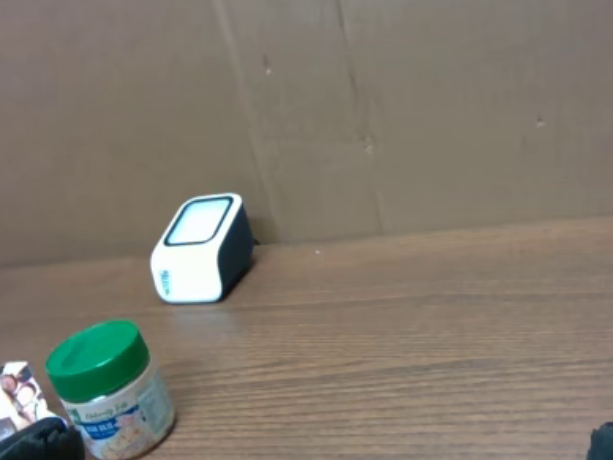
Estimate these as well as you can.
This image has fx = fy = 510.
the green-lidded jar forward separation from the fingertips along the tool axis	21cm.
lateral move to align with the green-lidded jar	Left 16cm.
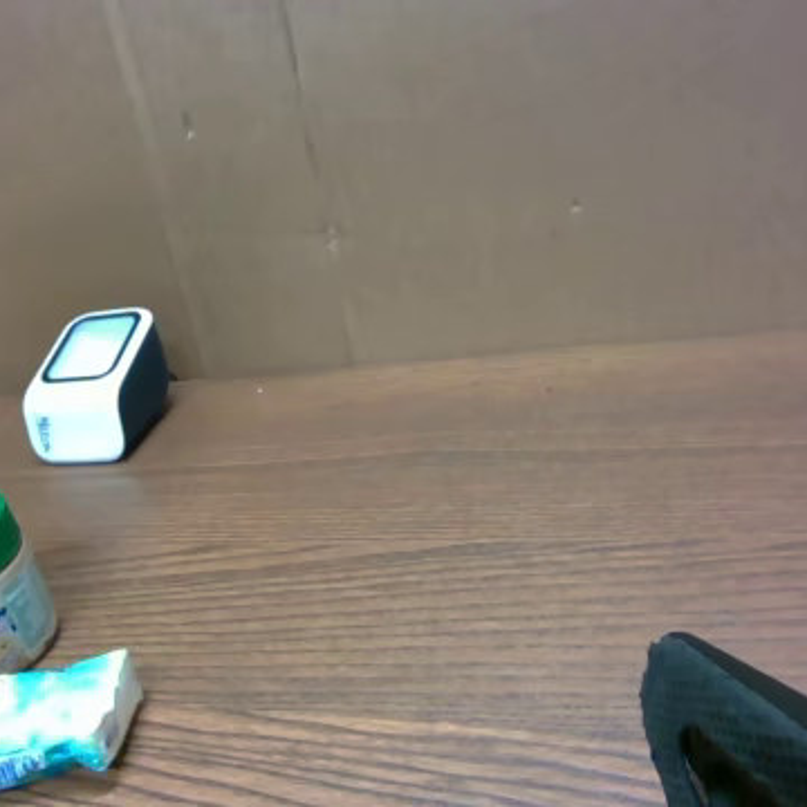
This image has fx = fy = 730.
the small teal packet forward separation from the fingertips along the tool axis	15cm.
lateral move to align with the small teal packet	Left 11cm.
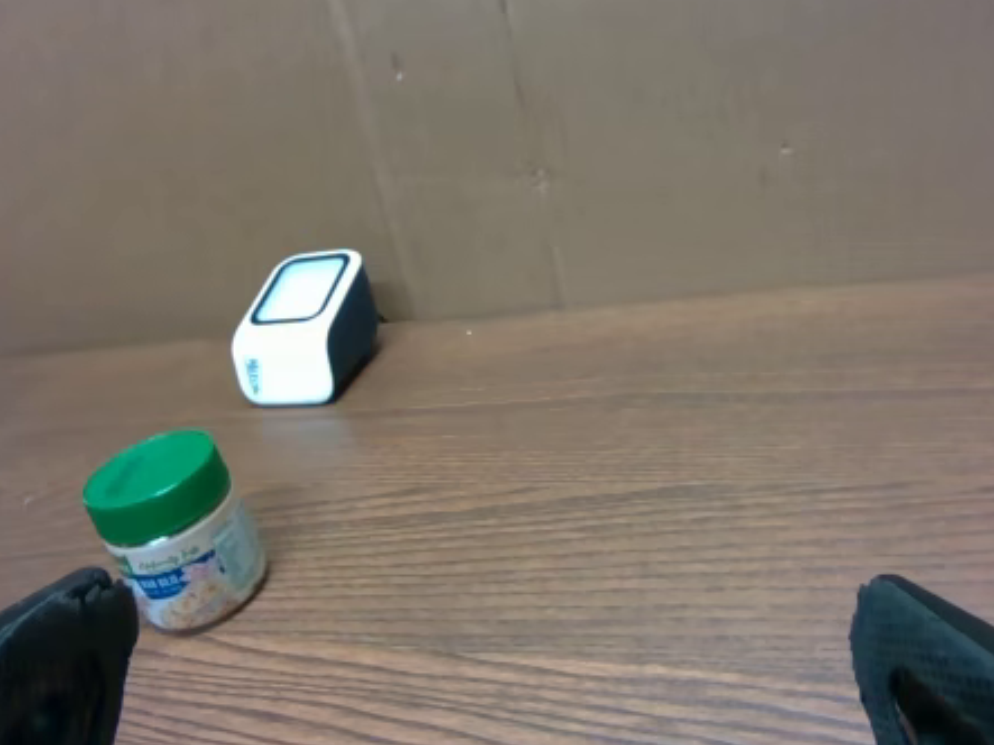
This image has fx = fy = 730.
the green-lidded jar forward separation from the fingertips along the tool axis	21cm.
lateral move to align with the green-lidded jar	Left 16cm.
